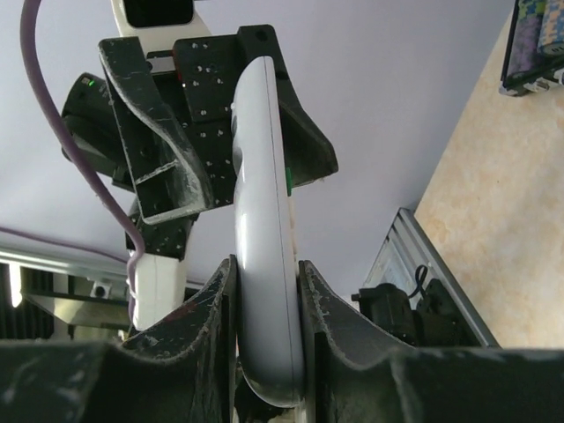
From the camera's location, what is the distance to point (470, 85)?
2.196ft

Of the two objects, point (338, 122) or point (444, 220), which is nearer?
point (444, 220)

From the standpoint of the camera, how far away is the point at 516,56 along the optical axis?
46.5 centimetres

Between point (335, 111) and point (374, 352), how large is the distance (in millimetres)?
650

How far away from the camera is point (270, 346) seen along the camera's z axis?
109 millimetres

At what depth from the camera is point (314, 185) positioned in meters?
0.749

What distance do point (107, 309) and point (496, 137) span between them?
0.773 m

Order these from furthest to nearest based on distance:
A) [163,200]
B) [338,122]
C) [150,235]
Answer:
[338,122], [150,235], [163,200]

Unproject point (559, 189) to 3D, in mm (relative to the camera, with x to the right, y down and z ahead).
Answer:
(309, -25, 420)

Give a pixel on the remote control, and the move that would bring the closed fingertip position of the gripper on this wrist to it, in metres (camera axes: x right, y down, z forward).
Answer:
[266, 220], offset (-0.001, -0.018, -0.019)

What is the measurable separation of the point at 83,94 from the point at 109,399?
0.283 m

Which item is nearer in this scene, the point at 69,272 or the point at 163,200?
the point at 163,200

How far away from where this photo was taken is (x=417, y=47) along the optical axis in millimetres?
634

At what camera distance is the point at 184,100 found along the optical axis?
0.228 metres

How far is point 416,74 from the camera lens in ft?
2.152

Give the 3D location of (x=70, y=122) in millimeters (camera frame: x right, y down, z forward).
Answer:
(-151, -63, 271)

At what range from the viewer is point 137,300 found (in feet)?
1.471

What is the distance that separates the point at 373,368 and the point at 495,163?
22.64 inches
